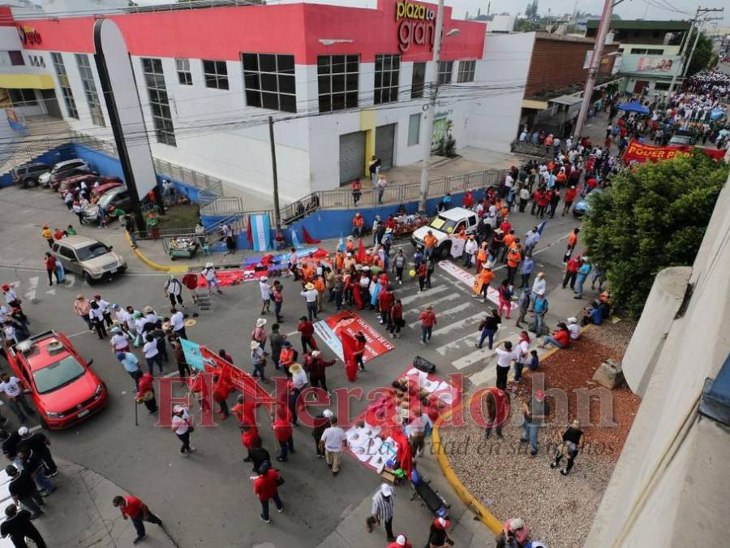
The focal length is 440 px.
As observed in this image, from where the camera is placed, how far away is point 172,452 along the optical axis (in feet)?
34.2

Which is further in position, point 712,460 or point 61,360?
point 61,360

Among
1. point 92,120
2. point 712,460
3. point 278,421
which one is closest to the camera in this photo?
point 712,460

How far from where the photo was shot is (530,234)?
18.2 metres

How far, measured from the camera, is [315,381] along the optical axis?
11814 millimetres

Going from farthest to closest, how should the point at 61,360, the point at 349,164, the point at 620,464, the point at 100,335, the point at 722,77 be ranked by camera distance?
1. the point at 722,77
2. the point at 349,164
3. the point at 100,335
4. the point at 61,360
5. the point at 620,464

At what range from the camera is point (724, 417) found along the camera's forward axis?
2721 mm

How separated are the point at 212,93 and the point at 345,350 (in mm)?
21072

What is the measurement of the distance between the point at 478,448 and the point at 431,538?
299 centimetres

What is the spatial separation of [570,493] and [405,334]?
6.63 meters

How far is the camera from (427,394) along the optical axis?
37.9ft

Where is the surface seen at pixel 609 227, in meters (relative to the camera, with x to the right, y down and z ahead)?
(7.30, -1.38, 13.28)

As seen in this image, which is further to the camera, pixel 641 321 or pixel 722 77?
pixel 722 77

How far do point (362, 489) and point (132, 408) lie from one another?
21.6ft

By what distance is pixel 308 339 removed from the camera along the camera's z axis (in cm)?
1287

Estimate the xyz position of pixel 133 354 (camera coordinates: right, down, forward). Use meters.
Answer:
(-6.70, 2.32, 12.88)

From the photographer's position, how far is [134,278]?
19.4m

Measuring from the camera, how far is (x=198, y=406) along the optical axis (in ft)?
38.7

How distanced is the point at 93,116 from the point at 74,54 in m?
4.76

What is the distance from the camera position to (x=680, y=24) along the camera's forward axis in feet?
219

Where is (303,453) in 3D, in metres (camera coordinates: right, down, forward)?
(-1.42, 4.17, 10.34)

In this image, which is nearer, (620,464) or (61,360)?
(620,464)

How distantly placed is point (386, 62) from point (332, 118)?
18.8 feet
